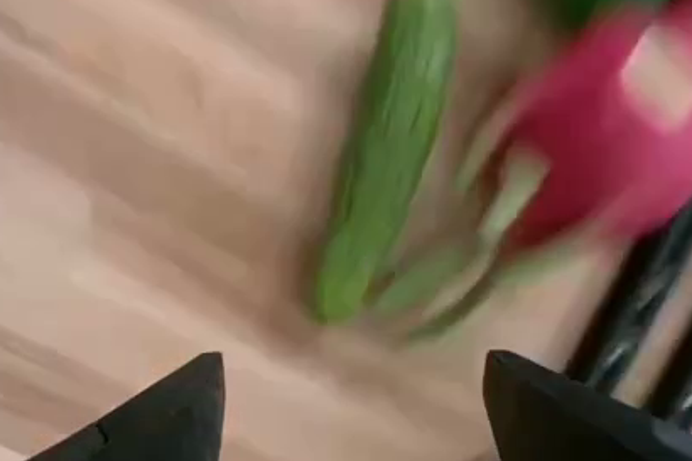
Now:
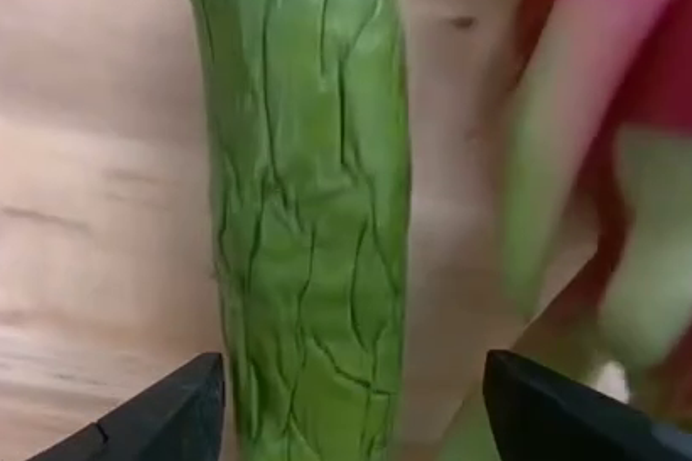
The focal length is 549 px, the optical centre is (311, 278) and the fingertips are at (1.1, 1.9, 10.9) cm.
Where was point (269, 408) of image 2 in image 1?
[349, 219]
